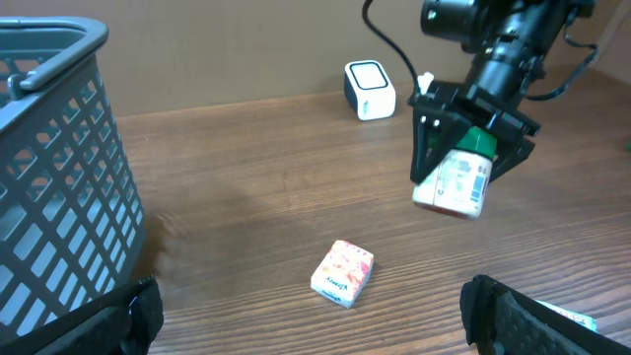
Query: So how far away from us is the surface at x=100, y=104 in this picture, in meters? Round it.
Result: Estimated at 0.33 meters.
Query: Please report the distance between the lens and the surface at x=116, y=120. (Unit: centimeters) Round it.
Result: It's 71 centimeters away.
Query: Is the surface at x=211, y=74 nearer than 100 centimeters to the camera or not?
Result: Yes
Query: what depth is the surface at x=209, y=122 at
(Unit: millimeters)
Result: Its depth is about 699 millimeters.
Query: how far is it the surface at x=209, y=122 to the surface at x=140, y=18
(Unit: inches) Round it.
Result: Best guess: 9 inches.
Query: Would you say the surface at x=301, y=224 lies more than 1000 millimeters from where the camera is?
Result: No
